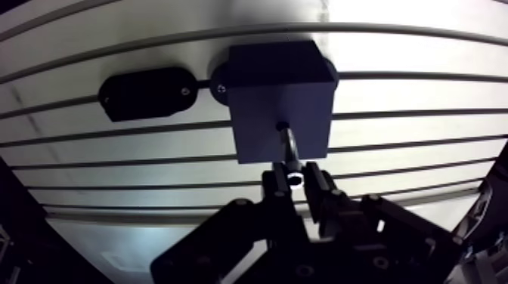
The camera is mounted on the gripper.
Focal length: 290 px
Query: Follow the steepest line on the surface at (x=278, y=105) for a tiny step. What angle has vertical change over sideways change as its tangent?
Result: 1°.
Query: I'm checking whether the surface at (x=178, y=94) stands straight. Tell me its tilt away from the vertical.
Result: 75°.
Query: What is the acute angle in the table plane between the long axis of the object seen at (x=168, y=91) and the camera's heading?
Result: 89°.
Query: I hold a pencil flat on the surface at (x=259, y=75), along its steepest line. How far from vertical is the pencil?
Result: 1°.
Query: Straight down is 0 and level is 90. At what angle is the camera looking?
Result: 43°.
